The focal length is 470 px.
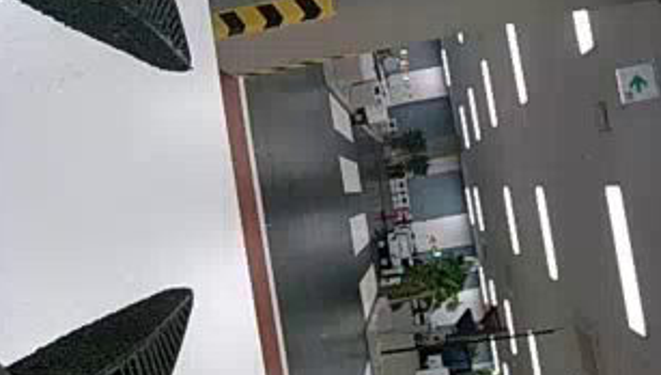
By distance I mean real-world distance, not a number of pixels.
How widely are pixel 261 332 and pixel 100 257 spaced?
2613mm

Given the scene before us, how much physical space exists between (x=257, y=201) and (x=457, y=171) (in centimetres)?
678.8

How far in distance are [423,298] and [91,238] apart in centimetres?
874.7

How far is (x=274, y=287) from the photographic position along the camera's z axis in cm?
321.9

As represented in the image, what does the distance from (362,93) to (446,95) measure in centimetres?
197.6

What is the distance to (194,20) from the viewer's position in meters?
0.631

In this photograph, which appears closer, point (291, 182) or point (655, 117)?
point (655, 117)

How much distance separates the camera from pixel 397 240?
30.411 feet

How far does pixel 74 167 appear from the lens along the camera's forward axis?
0.389 meters

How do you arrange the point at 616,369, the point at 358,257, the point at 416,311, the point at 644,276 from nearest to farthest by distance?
the point at 644,276, the point at 616,369, the point at 358,257, the point at 416,311

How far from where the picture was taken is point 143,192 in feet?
1.551

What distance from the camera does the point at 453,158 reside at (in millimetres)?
9277

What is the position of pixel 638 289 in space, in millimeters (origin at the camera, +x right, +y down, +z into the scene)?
(2512, 838, 3600)

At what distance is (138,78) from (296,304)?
328.5cm

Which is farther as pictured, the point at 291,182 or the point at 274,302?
the point at 291,182

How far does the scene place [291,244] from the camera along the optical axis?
149.64 inches

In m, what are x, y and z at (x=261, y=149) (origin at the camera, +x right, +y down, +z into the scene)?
(-0.486, -0.273, 3.410)

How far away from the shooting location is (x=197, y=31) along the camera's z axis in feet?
2.074

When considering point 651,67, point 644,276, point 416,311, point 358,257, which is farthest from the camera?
point 416,311

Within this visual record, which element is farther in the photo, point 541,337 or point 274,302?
point 541,337

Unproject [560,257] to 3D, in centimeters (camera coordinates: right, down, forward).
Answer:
(289.8, 88.2, 564.9)

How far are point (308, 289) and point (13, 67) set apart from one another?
383.9 centimetres

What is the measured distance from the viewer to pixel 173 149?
1.767 feet
